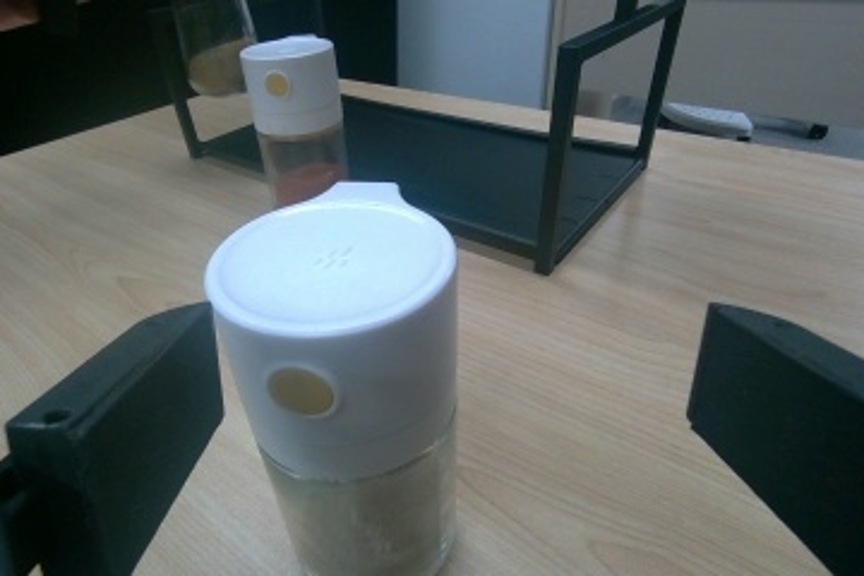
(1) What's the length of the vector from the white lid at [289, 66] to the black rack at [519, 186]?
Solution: 21.5 cm
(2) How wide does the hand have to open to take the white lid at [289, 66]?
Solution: 5.9 cm
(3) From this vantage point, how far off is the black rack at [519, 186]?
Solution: 44.7 cm
